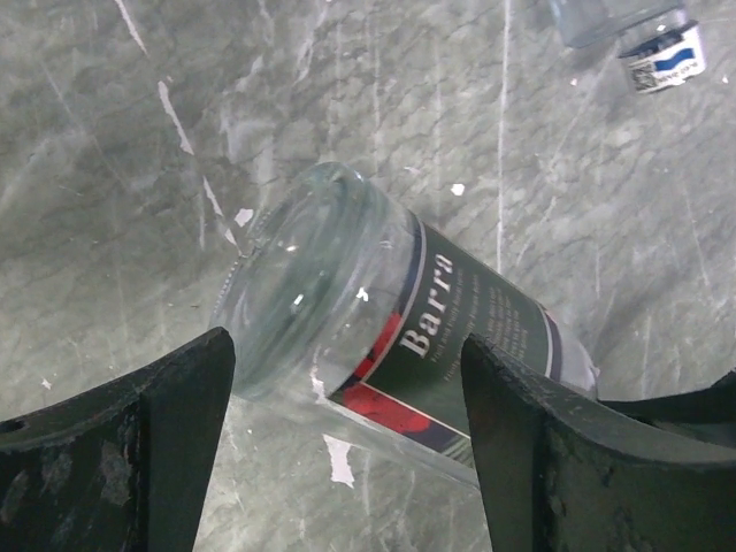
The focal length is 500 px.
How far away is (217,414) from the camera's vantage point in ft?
0.432

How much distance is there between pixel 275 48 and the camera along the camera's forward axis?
0.710ft

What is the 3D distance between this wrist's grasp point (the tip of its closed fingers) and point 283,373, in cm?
2.2

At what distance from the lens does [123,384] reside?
9.7cm

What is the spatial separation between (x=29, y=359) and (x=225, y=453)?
93mm

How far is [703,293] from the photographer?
35.5cm

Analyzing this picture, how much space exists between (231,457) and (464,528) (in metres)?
0.153

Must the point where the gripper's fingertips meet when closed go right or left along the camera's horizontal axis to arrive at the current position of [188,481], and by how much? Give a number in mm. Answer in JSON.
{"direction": "left", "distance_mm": 34}

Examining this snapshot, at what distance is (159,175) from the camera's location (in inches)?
8.09

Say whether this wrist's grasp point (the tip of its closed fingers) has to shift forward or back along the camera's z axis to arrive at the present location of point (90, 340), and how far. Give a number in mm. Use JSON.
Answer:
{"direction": "forward", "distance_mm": 55}

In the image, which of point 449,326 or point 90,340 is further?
point 90,340

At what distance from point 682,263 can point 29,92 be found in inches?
15.13

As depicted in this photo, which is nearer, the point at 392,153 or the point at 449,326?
the point at 449,326

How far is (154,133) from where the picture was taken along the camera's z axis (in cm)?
20.3

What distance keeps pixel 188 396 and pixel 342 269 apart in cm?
5.8

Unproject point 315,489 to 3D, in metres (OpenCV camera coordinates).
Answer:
(-0.027, 0.110, 0.255)

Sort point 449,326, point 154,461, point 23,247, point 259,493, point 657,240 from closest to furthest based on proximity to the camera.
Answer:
point 154,461, point 449,326, point 23,247, point 259,493, point 657,240

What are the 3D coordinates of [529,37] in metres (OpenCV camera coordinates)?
(0.087, -0.129, 0.267)

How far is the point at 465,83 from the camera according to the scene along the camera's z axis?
0.256m

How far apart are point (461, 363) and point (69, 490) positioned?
4.24 inches

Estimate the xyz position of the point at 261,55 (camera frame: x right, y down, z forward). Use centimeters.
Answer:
(-4.6, -9.5, 21.5)

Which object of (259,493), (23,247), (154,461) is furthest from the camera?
(259,493)

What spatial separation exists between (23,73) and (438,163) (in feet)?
0.594

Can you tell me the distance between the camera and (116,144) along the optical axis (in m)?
0.198

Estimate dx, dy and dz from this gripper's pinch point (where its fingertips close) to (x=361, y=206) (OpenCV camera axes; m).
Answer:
(0.004, -0.040, 0.007)

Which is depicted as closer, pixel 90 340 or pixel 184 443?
pixel 184 443

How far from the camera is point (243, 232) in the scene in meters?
0.222
